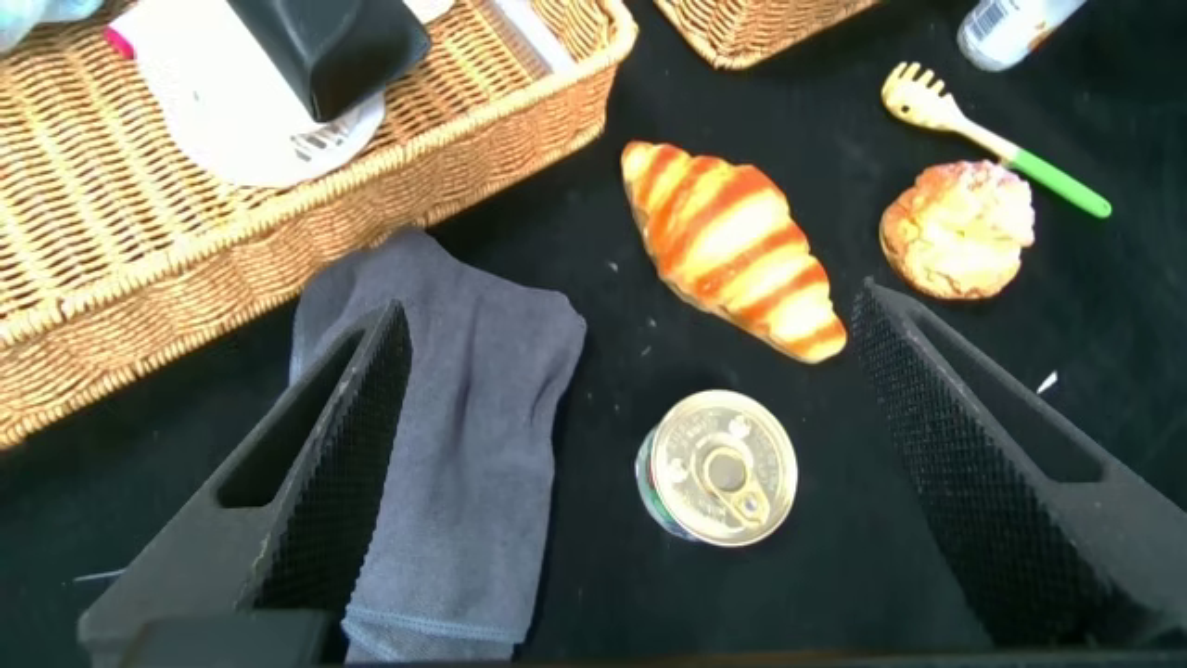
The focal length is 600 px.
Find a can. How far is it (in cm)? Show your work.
Pixel: (714, 462)
Opposite edges: (663, 417), (774, 527)
Apparent span = √((774 − 663)² + (527 − 417)²) = 156 px
True span ≈ 6.5 cm
Depth = focal length × true span / apparent span = 600 × 6.5 / 156 = 25.0 cm
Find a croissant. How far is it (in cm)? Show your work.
Pixel: (724, 234)
Opposite edges: (674, 147), (786, 354)
Apparent span = √((786 − 674)² + (354 − 147)²) = 235 px
True span ≈ 12.5 cm
Depth = focal length × true span / apparent span = 600 × 12.5 / 235 = 31.9 cm
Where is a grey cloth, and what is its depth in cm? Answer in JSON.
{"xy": [442, 602], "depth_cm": 24.0}
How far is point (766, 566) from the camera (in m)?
0.28
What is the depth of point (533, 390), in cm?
27.6
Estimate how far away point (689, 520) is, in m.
0.25
